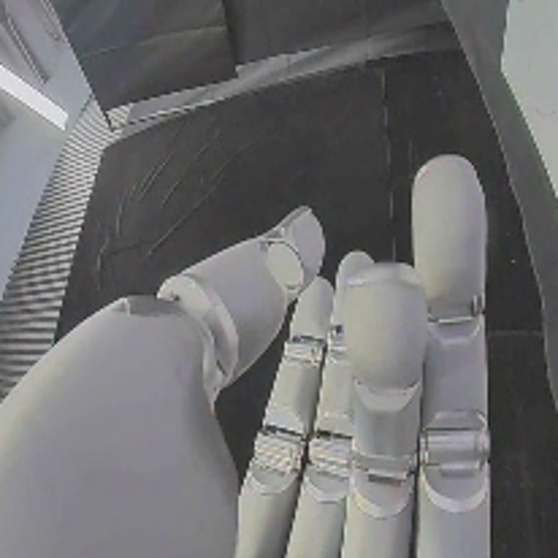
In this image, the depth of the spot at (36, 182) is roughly 1529 mm.
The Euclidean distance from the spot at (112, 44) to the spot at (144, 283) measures 751 mm.
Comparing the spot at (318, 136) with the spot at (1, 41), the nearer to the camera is the spot at (318, 136).
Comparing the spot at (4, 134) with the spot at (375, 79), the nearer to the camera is the spot at (375, 79).
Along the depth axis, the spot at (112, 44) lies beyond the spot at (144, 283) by 166 mm.
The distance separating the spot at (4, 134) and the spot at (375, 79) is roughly 2148 mm.
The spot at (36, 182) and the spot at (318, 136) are 1345 mm apart.
